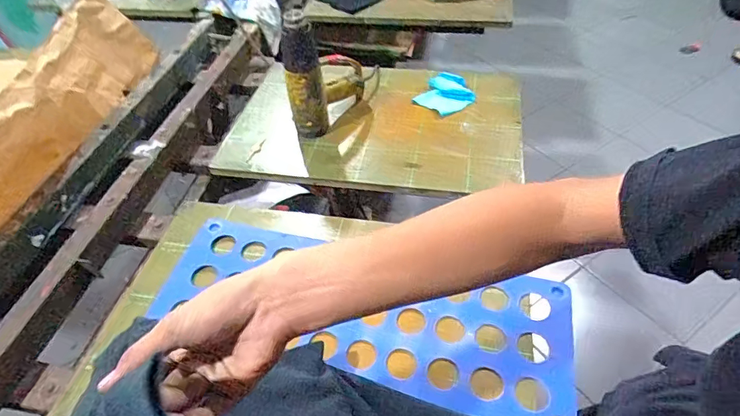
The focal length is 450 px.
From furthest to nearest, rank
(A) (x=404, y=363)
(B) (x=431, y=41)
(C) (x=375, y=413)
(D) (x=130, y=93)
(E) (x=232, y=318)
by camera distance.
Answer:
(B) (x=431, y=41)
(D) (x=130, y=93)
(A) (x=404, y=363)
(C) (x=375, y=413)
(E) (x=232, y=318)

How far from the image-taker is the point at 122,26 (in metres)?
1.022

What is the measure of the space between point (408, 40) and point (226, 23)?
39.56 inches

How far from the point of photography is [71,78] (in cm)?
87.1

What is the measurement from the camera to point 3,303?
718mm

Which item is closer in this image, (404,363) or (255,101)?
(404,363)

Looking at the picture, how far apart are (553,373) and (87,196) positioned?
0.825m

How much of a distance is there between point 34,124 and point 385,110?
24.89 inches

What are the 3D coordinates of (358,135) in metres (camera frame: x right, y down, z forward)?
(-0.023, -0.143, 0.890)

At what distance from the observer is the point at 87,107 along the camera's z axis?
2.913 feet

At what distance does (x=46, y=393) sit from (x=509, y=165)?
783 mm

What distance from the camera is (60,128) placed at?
0.813 m

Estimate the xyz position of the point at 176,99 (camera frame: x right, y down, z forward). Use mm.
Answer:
(-450, -251, 1049)

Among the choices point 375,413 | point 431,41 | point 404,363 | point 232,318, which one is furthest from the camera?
point 431,41

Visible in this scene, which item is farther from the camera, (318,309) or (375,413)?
(375,413)

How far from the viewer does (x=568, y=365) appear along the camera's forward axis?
565 mm

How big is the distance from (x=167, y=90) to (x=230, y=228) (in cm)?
47.4

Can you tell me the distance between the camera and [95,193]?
33.35 inches

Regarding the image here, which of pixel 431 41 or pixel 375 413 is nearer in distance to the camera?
pixel 375 413

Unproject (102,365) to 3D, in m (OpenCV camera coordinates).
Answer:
(-0.350, 0.207, 0.592)

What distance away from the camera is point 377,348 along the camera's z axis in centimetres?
59.1

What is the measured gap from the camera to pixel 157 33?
1407 mm

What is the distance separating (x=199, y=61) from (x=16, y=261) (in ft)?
2.277
